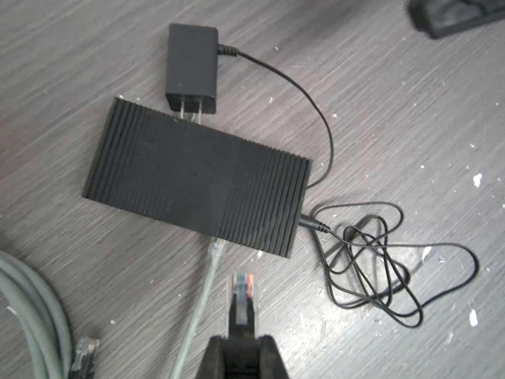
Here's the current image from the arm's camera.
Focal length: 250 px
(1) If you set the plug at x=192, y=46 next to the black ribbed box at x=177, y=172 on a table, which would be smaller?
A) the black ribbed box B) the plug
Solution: B)
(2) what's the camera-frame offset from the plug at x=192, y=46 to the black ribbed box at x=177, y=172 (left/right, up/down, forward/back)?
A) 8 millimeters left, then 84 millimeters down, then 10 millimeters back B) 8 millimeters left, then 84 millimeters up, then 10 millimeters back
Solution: A)
